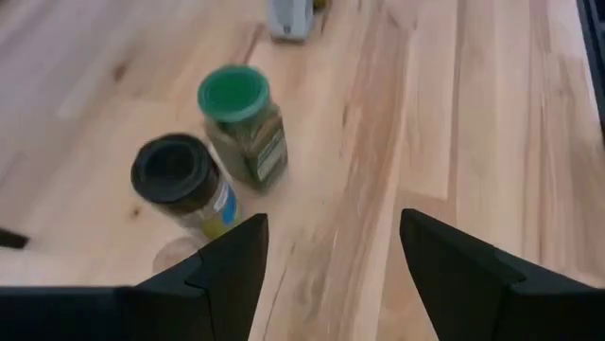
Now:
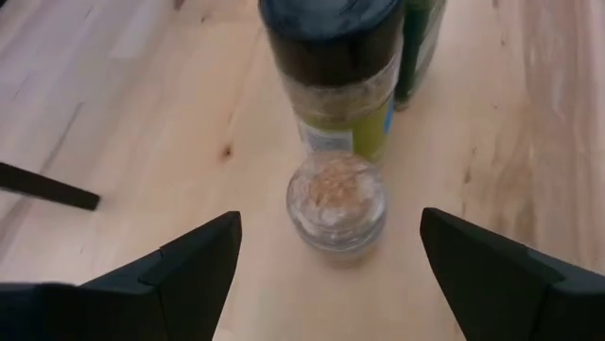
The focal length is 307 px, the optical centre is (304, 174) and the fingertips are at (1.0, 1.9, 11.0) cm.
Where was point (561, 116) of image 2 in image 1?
[359, 213]
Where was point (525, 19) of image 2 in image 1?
[359, 137]
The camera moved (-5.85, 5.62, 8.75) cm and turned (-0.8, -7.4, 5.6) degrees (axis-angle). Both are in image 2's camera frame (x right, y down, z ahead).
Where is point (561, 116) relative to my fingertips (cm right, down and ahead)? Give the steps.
Same point in image 1: (359, 213)
Lens distortion: small
Corrected for the turn = (359, 213) rotated by (0.8, 7.4, -5.6) degrees = (404, 202)
Parallax in x = 404 - 561 = -157 px
Pixels from centre = 404 - 304 = 100 px
Depth = (focal length × move right - pixels from centre × move ahead) / parallax = (307 × (-5.85) - 100 × 8.75) / (-157) = (-1795.95 - 875) / (-157) = -2670.95 / (-157) = 17.0 cm
Right of the camera ≈ 14.4 cm
Down from the camera ≈ -3.3 cm
From the fingertips = (right, down, depth) - fingertips = (14.4, -3.3, 17.0) - (1.0, 1.9, 11.0) = (13.4, -5.2, 6.0) cm
Would the fingertips close on that exact spot? no
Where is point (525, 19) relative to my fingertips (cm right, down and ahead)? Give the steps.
Same point in image 1: (359, 137)
Lens distortion: small
Corrected for the turn = (359, 137) rotated by (0.8, 7.4, -5.6) degrees = (397, 124)
Parallax in x = 397 - 525 = -128 px
Pixels from centre = 397 - 304 = 93 px
Depth = (focal length × move right - pixels from centre × move ahead) / parallax = (307 × (-5.85) - 93 × 8.75) / (-128) = (-1795.95 - 813.75) / (-128) = -2609.7 / (-128) = 20.4 cm
Right of the camera ≈ 14.8 cm
Down from the camera ≈ -10.4 cm
From the fingertips = (right, down, depth) - fingertips = (14.8, -10.4, 20.4) - (1.0, 1.9, 11.0) = (13.8, -12.3, 9.4) cm
Would the fingertips close on that exact spot? no
